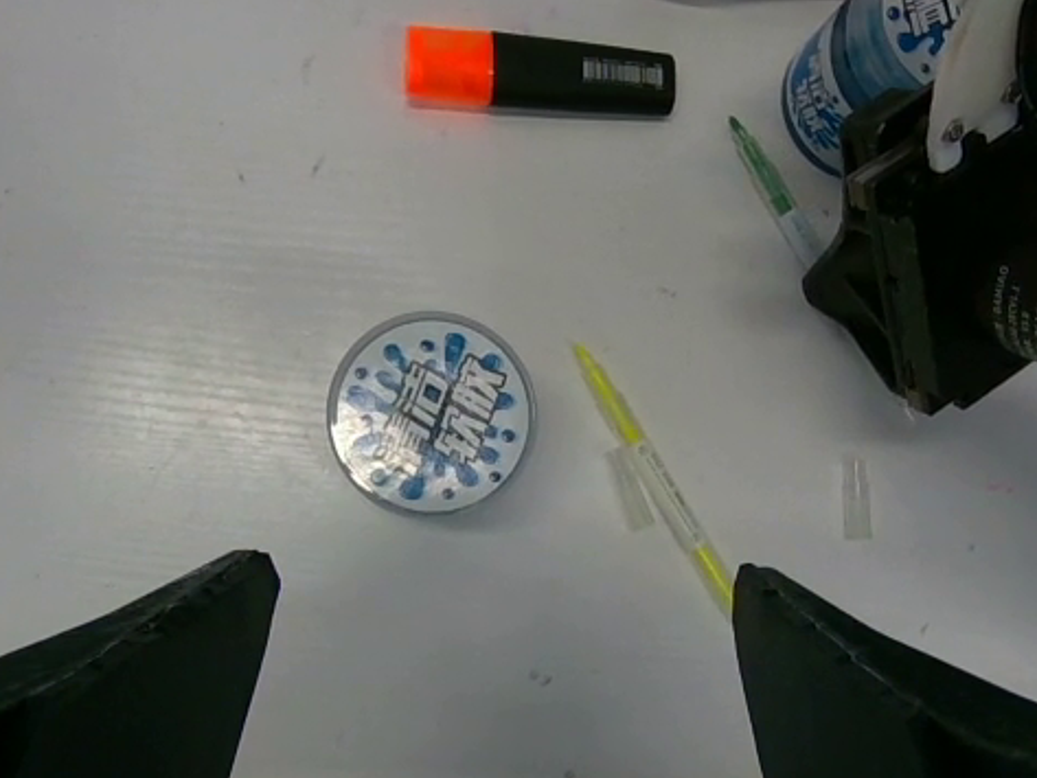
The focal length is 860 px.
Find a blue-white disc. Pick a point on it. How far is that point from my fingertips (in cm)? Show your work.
Where the fingertips would meet: pixel (497, 577), depth ≈ 14.9 cm
Blue-white disc: pixel (432, 413), depth ≈ 25.9 cm
Forward = object depth - fingertip depth = 25.9 - 14.9 = 11.0 cm
Right of the fingertips ≈ -2.4 cm
Down from the fingertips ≈ -3.7 cm
Straight-line distance = √(forward² + right² + down²) = √(11.0² + (-2.4)² + (-3.7)²) = 11.9 cm
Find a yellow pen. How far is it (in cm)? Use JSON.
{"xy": [612, 406], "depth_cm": 33.6}
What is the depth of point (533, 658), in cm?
33.3
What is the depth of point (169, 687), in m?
0.109
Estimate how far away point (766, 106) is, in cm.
35.1
